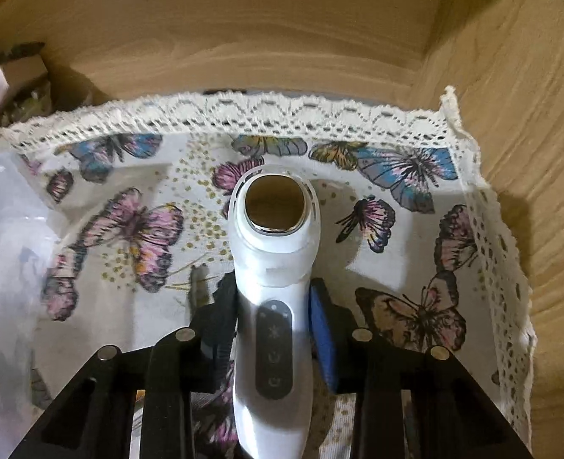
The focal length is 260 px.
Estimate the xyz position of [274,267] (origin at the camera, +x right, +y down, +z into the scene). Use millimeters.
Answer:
(-3, 15, 99)

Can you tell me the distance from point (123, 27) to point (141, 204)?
7.47 inches

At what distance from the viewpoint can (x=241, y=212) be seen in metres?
0.10

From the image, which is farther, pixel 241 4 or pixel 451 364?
pixel 241 4

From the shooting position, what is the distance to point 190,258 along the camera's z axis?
133mm

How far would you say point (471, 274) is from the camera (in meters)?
0.13

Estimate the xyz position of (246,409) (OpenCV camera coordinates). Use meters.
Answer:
(-0.012, 0.067, 0.080)

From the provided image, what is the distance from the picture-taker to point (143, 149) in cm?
16.8

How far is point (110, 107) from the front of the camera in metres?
0.17

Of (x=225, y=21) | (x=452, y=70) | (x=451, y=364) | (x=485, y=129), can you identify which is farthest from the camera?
(x=225, y=21)

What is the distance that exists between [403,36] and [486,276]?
0.725ft

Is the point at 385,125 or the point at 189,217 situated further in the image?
the point at 385,125

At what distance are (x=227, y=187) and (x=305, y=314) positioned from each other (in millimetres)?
91

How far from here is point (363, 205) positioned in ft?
0.51

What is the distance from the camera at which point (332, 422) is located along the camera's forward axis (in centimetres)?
9.4

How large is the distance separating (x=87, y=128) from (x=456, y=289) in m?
0.30

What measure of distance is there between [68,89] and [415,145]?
36.5 centimetres

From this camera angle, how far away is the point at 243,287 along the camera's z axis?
0.346 ft

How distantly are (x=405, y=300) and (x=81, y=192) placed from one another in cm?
22.2

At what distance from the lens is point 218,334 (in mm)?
80

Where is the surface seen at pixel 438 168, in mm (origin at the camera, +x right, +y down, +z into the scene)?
(118, -44, 167)

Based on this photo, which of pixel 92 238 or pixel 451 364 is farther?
pixel 92 238

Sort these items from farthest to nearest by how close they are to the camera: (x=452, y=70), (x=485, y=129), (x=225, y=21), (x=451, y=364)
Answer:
1. (x=225, y=21)
2. (x=452, y=70)
3. (x=485, y=129)
4. (x=451, y=364)
